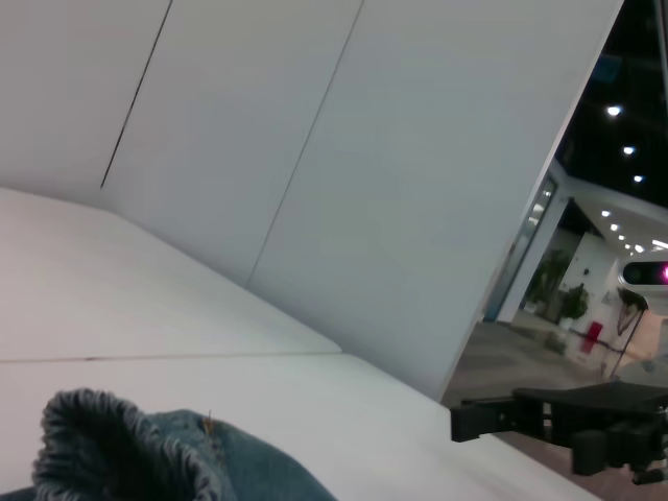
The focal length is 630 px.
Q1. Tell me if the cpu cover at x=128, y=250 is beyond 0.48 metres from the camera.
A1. Not in view.

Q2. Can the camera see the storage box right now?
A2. No.

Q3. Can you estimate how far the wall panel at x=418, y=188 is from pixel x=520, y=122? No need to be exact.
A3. 0.17 metres.

